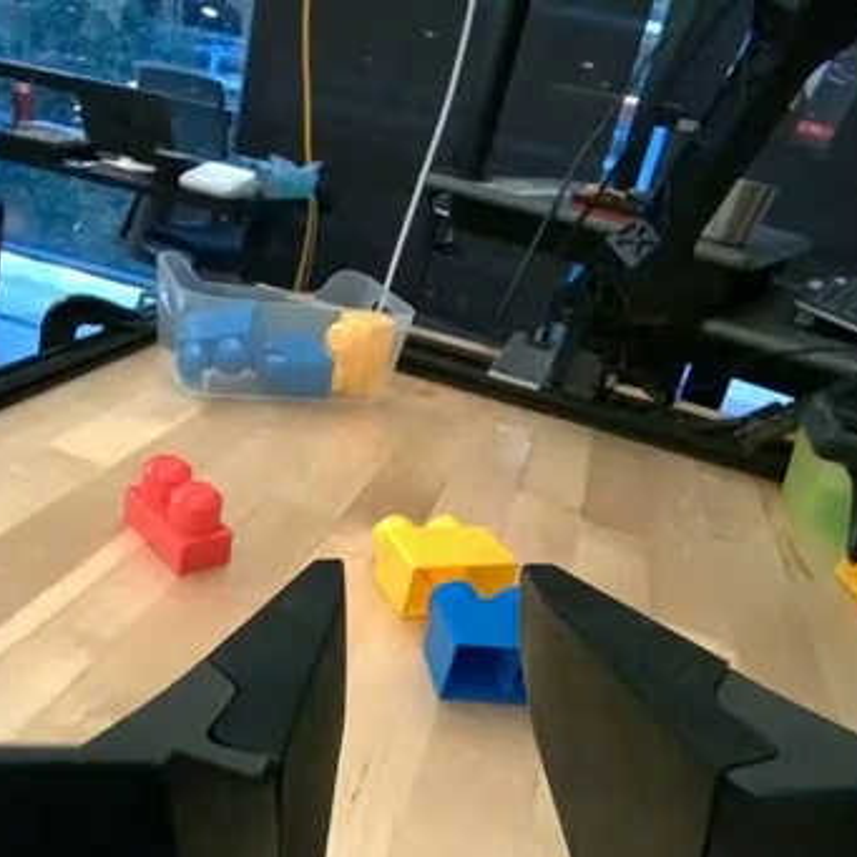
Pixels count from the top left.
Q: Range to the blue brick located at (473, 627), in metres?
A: Roughly 0.367 m
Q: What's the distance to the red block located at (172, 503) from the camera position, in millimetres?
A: Roughly 420 mm
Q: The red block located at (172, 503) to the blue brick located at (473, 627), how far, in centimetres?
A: Roughly 16.5 cm
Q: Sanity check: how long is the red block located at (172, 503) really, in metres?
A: Roughly 0.066 m
